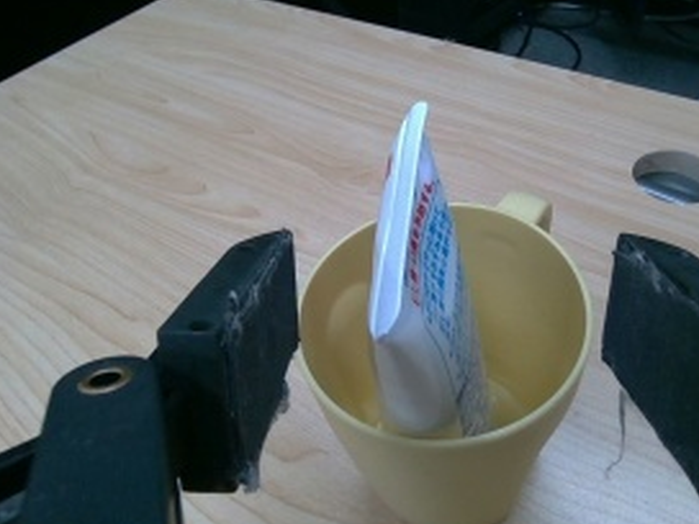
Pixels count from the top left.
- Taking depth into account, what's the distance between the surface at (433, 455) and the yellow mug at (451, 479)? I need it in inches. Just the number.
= 0.8
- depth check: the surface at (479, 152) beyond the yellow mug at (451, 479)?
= Yes.
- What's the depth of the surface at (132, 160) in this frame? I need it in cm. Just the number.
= 41.9
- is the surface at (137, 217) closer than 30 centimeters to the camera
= No.
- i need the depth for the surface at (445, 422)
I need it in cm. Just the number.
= 13.2
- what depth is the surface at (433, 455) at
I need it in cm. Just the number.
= 13.7
